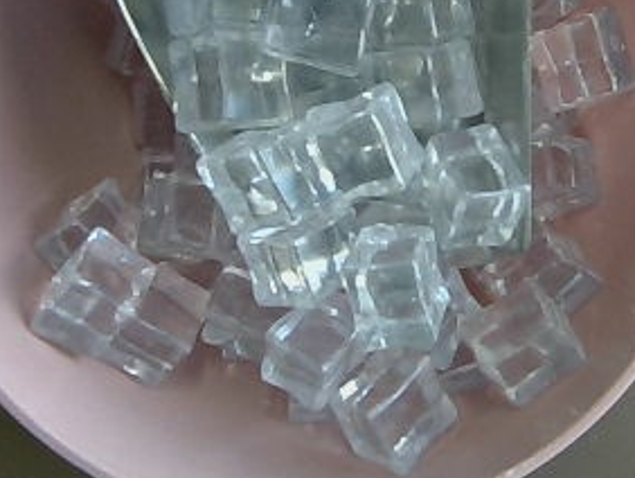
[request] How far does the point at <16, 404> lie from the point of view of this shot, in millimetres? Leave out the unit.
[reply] 258
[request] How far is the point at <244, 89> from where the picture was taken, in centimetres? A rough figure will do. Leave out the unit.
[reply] 25
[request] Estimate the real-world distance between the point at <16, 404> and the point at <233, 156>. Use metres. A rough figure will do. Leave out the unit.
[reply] 0.08
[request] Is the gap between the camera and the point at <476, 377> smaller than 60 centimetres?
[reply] Yes.
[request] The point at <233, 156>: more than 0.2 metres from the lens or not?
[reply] Yes.
